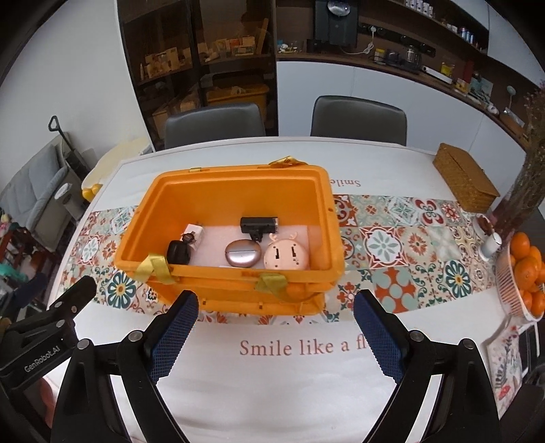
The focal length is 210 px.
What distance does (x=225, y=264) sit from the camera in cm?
37.1

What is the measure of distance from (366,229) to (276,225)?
7.65 inches

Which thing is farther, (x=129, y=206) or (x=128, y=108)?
(x=128, y=108)

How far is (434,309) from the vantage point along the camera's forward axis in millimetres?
301

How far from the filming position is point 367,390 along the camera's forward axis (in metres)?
0.238

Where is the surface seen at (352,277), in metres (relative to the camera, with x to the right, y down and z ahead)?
(0.139, 0.078, 0.358)

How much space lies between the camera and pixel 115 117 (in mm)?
1155

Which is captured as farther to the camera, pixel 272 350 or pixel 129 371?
pixel 272 350

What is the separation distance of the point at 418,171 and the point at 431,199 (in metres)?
0.136

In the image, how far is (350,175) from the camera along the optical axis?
1.738ft

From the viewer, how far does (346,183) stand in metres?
0.510

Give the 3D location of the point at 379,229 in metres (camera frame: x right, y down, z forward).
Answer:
(0.227, -0.013, 0.420)

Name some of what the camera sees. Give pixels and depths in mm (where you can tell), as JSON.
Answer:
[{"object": "pink deer-faced disc", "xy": [287, 256], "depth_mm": 334}, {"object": "white plug", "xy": [195, 232], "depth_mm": 366}, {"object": "wicker box", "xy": [465, 177]}, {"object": "white cup", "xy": [491, 245]}, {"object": "orange bin", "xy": [238, 272], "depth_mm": 212}, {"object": "round metallic case", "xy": [243, 253], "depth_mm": 350}]

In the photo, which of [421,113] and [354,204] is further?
[421,113]

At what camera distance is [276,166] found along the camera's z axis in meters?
0.313

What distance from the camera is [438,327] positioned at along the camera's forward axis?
279 mm

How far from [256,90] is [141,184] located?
0.904 meters

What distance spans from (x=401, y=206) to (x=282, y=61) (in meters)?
0.859
